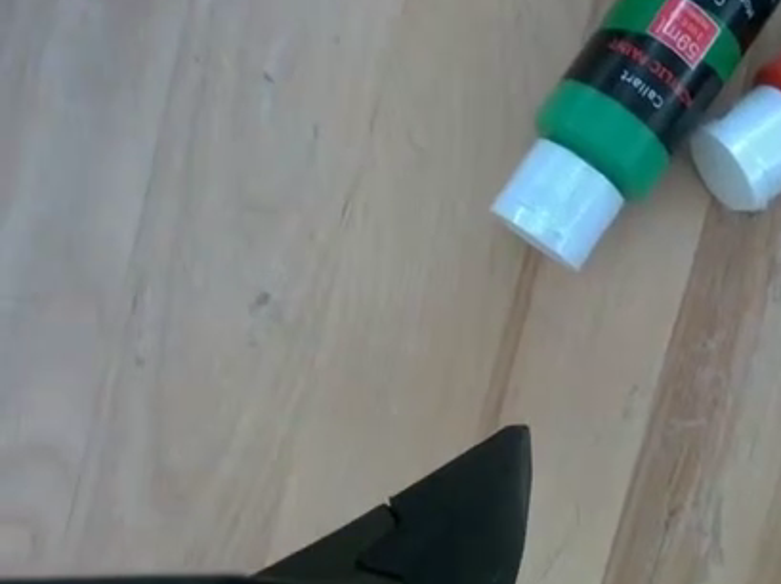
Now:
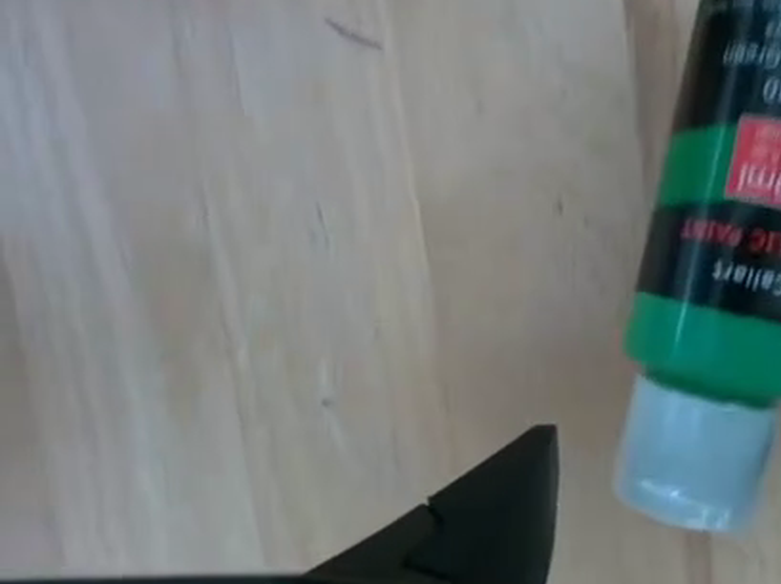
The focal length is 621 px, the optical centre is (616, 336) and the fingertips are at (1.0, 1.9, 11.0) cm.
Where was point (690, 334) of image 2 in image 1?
[589, 107]
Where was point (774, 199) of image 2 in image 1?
[675, 46]
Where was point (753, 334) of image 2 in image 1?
[630, 127]
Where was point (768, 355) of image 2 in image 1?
[634, 150]
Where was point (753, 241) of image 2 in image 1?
[652, 66]
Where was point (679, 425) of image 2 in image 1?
[561, 169]
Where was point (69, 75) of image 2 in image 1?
out of view
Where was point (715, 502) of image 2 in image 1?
[569, 228]
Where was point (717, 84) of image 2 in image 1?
out of view
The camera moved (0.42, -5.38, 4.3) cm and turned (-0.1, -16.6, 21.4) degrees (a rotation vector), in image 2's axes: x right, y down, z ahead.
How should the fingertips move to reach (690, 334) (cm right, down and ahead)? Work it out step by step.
Match in image 1: (589, 107)
Lens distortion: small
Without the rotation = (589, 107) rotated by (0.1, 16.6, -21.4) degrees = (683, 96)
Disparity in y = 96 - 334 = -238 px
Pixels from centre = 96 - 336 = -240 px
Depth = (focal length * move down - pixels from centre * move ahead) / disparity = (621 * (-5.38) - (-240) * 4.3) / (-238) = (-3340.98 - (-1032)) / (-238) = -2308.98 / (-238) = 9.7 cm
Right of the camera = (x - centre x) * depth / focal length = (690 - 616) * 9.7 / 621 = 1.2 cm
Down from the camera = (y - centre y) * depth / focal length = (334 - 336) * 9.7 / 621 = 0.0 cm
From the fingertips = (right, down, depth) - fingertips = (1.2, 0.0, 9.7) - (1.0, 1.9, 11.0) = (0.2, -1.9, -1.3) cm
Is that point where the fingertips would close? no
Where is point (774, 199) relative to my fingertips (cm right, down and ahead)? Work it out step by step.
Match in image 1: (675, 46)
Lens distortion: small
Without the rotation = (675, 46) rotated by (0.1, 16.6, -21.4) degrees = (743, -4)
Disparity in y = -4 - 199 = -203 px
Pixels from centre = -4 - 336 = -340 px
Depth = (focal length * move down - pixels from centre * move ahead) / disparity = (621 * (-5.38) - (-340) * 4.3) / (-203) = (-3340.98 - (-1462)) / (-203) = -1878.98 / (-203) = 9.3 cm
Right of the camera = (x - centre x) * depth / focal length = (774 - 616) * 9.3 / 621 = 2.4 cm
Down from the camera = (y - centre y) * depth / focal length = (199 - 336) * 9.3 / 621 = -2.1 cm
From the fingertips = (right, down, depth) - fingertips = (2.4, -2.1, 9.3) - (1.0, 1.9, 11.0) = (1.4, -4.0, -1.7) cm
Is that point where the fingertips would close? no
